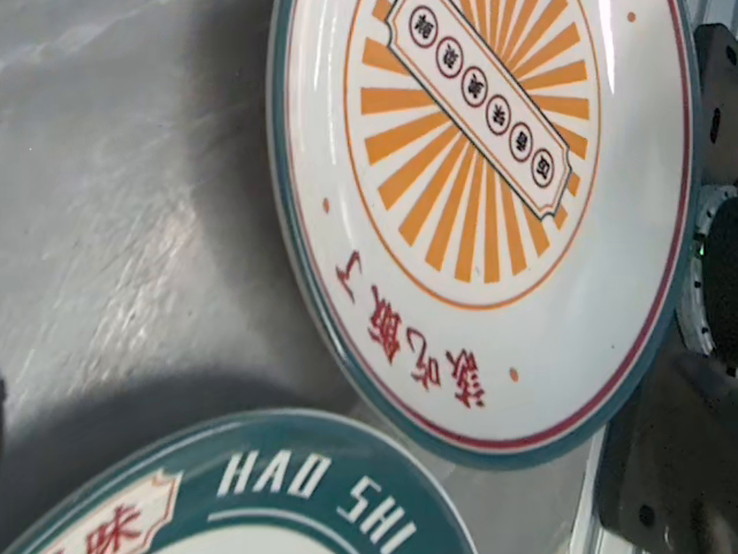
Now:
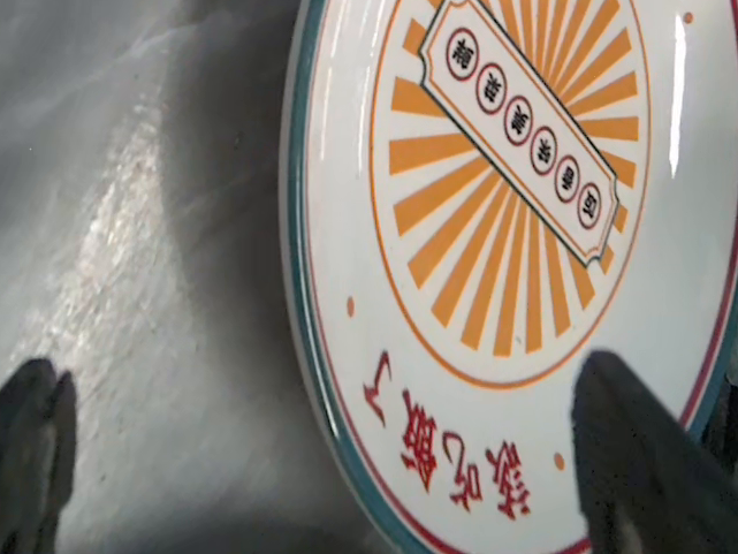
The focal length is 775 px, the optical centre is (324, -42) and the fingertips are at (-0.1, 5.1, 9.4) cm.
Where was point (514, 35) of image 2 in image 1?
[469, 16]
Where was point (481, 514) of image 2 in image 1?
[439, 395]
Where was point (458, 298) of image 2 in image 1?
[422, 225]
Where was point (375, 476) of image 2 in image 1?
[346, 337]
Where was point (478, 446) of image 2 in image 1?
[439, 346]
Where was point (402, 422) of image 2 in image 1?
[370, 307]
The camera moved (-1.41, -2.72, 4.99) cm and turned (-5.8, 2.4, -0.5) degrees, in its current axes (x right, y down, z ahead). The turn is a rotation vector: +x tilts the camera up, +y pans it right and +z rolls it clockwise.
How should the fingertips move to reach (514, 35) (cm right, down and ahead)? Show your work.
Match in image 1: (469, 16)
Lens distortion: small
Without the rotation = (469, 16) rotated by (5.8, -2.4, 0.5) degrees = (435, -62)
Disparity in y = -62 − 35 = -97 px
Pixels from centre = -62 − (-42) = -20 px
Depth = (focal length × move down − pixels from centre × move ahead) / disparity = (775 × (-2.72) − (-20) × 4.99) / (-97) = (-2108 − (-99.8)) / (-97) = -2008.2 / (-97) = 20.7 cm
Right of the camera ≈ 5.1 cm
Down from the camera ≈ 1.9 cm
From the fingertips = (right, down, depth) − fingertips = (5.1, 1.9, 20.7) − (-0.1, 5.1, 9.4) = (5.2, -3.2, 11.3) cm
Is that point where the fingertips would close? no
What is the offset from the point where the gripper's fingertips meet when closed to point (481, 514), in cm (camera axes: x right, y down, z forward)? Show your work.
Match in image 1: (439, 395)
Lens distortion: small
Without the rotation = (439, 395) rotated by (5.8, -2.4, 0.5) degrees = (398, 296)
Disparity in y = 296 − 514 = -218 px
Pixels from centre = 296 − (-42) = 338 px
Depth = (focal length × move down − pixels from centre × move ahead) / disparity = (775 × (-2.72) − 338 × 4.99) / (-218) = (-2108 − 1686.62) / (-218) = -3794.62 / (-218) = 17.4 cm
Right of the camera ≈ 3.5 cm
Down from the camera ≈ 11.7 cm
From the fingertips = (right, down, depth) − fingertips = (3.5, 11.7, 17.4) − (-0.1, 5.1, 9.4) = (3.6, 6.6, 8.0) cm
Is that point where the fingertips would close? no
